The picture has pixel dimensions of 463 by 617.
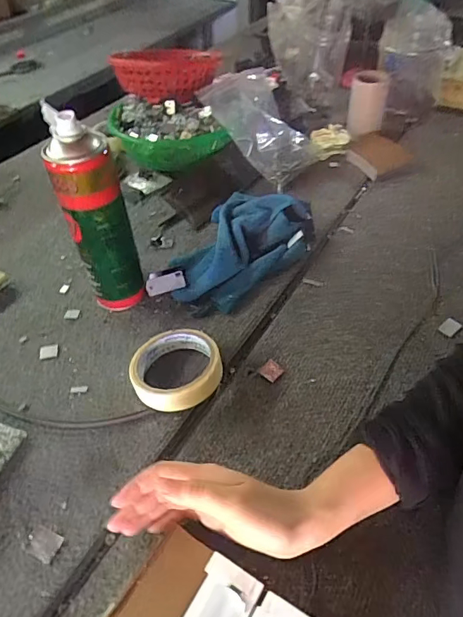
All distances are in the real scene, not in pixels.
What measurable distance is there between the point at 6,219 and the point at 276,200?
412 mm

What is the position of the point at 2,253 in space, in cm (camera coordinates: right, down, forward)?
(-32.2, -7.8, 63.4)

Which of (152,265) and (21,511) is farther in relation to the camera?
(152,265)

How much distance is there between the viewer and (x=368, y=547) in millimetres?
365

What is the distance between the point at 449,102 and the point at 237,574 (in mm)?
916

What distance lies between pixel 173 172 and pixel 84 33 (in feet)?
3.235

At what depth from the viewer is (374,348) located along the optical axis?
50.3 centimetres

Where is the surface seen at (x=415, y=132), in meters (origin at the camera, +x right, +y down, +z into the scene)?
(0.339, -0.325, 0.831)

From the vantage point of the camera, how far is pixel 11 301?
1.848 ft

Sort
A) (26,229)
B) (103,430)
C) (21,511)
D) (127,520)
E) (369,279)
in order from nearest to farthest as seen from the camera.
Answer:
1. (127,520)
2. (21,511)
3. (103,430)
4. (369,279)
5. (26,229)

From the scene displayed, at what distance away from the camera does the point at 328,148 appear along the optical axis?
76.7 centimetres

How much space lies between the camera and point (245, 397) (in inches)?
18.13

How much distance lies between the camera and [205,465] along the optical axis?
0.342 m

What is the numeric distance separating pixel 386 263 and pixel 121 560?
45.5cm

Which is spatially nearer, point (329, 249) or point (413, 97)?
point (329, 249)

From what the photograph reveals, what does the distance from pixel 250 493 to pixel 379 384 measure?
8.38 inches

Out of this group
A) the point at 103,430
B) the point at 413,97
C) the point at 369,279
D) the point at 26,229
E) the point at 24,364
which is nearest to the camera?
the point at 103,430

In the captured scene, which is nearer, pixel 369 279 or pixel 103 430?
pixel 103 430

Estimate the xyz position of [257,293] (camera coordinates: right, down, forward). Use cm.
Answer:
(3.3, -1.9, 55.9)

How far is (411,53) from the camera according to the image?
0.780m

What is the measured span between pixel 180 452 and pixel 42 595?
0.492 feet

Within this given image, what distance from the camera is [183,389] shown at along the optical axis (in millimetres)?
428

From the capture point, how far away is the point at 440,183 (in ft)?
2.379
